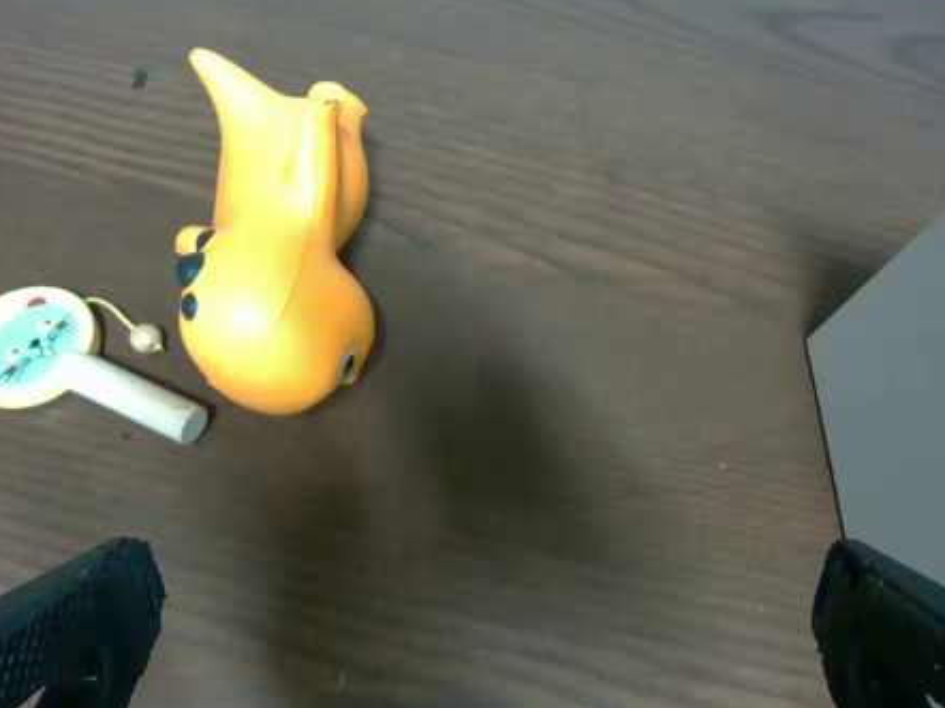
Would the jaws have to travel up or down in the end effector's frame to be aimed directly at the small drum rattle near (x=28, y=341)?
Down.
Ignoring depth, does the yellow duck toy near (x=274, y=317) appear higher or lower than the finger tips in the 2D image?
Higher.
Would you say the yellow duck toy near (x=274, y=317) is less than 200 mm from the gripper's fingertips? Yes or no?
Yes.
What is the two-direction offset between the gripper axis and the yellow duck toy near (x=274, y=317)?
Left: 65 mm, down: 23 mm.
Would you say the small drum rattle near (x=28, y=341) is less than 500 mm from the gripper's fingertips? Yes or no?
Yes.
